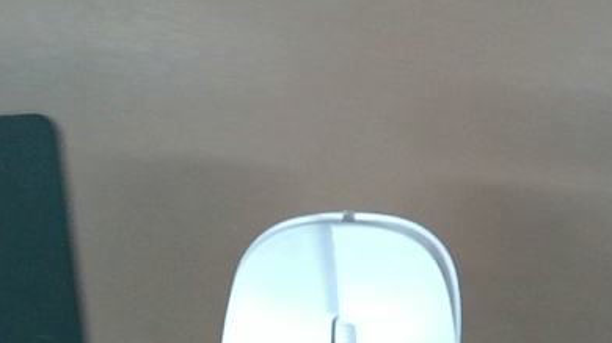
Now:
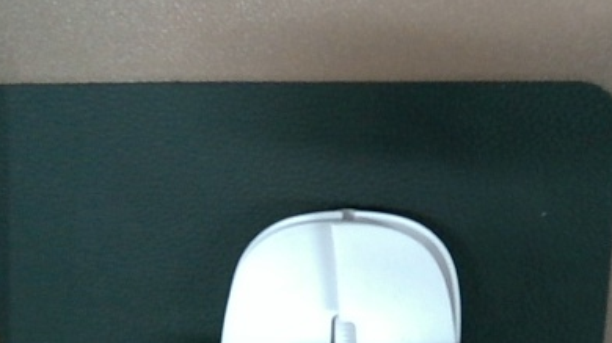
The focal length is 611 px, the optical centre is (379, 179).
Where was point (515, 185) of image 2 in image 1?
[7, 172]
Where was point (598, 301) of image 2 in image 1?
[64, 235]
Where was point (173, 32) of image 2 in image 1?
out of view
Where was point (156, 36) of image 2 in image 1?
out of view
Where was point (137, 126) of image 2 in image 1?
out of view
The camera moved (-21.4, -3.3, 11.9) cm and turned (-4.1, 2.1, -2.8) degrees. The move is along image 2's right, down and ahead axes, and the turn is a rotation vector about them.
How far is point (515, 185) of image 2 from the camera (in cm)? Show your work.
In image 1: (7, 172)
Lens distortion: small
With the camera's turn undone = (7, 172) rotated by (4.1, -2.1, 2.8) degrees = (-24, 108)
Shift in x = -24 - 515 = -539 px
Pixels from centre = -24 - 379 = -403 px
Depth = (focal length · move right - pixels from centre · move ahead) / shift = (611 · (-21.4) - (-403) · 11.9) / (-539) = (-13075.4 - (-4795.7)) / (-539) = -8279.7 / (-539) = 15.4 cm
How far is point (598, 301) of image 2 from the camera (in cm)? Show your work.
In image 1: (64, 235)
Lens distortion: small
With the camera's turn undone = (64, 235) rotated by (4.1, -2.1, 2.8) degrees = (35, 176)
Shift in x = 35 - 598 = -563 px
Pixels from centre = 35 - 379 = -344 px
Depth = (focal length · move right - pixels from centre · move ahead) / shift = (611 · (-21.4) - (-344) · 11.9) / (-563) = (-13075.4 - (-4093.6)) / (-563) = -8981.8 / (-563) = 16.0 cm
